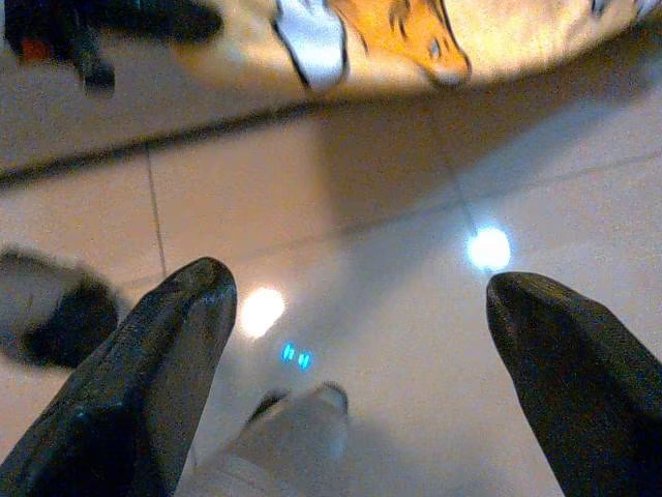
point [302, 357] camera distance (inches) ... 27
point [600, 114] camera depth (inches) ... 32
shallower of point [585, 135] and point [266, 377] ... point [266, 377]
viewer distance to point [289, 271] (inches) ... 29
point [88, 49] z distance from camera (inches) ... 9
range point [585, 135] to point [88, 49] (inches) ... 34
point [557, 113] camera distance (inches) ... 32
